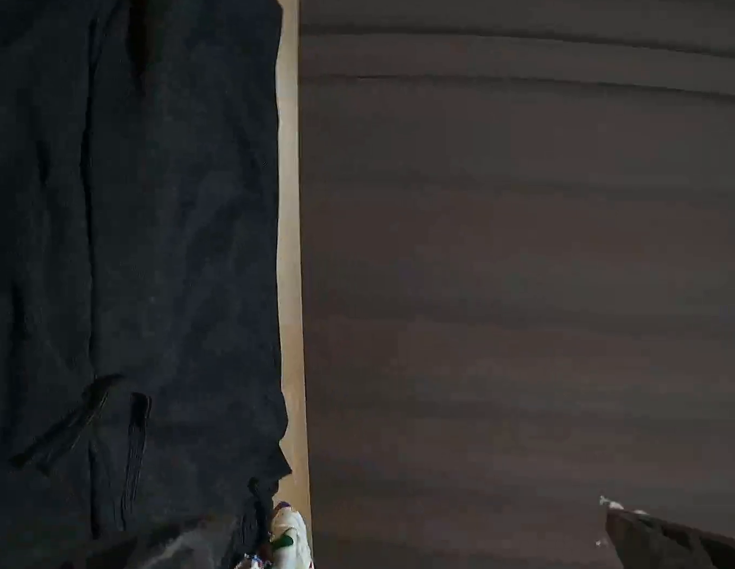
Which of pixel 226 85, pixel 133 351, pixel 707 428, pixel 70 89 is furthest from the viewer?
pixel 707 428

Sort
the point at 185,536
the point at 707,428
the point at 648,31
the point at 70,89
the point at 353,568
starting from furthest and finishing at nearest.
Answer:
the point at 353,568
the point at 707,428
the point at 648,31
the point at 70,89
the point at 185,536

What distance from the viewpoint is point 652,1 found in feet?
2.867

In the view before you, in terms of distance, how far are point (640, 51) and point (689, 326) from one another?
53.5 cm

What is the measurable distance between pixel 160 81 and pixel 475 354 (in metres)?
0.910

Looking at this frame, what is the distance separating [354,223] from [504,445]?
0.583 metres

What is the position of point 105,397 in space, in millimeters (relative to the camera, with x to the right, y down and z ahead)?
(-132, 54, 263)

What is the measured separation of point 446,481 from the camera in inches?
46.30

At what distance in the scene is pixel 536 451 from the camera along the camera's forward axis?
1.113 meters

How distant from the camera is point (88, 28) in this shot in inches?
10.28

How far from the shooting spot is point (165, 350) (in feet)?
1.087

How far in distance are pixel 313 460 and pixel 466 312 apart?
0.524 meters

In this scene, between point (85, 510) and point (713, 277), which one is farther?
point (713, 277)

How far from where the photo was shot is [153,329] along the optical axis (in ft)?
1.040

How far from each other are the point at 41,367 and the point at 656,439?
1.167 meters

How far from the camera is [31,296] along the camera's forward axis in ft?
0.741

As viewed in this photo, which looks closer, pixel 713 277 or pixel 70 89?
pixel 70 89

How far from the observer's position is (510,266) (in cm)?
105.5

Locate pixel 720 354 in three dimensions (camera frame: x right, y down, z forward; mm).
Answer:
(729, 128, 991)

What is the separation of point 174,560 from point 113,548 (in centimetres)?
1.1

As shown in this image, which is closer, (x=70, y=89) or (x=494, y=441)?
(x=70, y=89)

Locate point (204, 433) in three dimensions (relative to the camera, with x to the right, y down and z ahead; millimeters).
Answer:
(-119, 104, 376)

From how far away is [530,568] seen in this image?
3.829ft
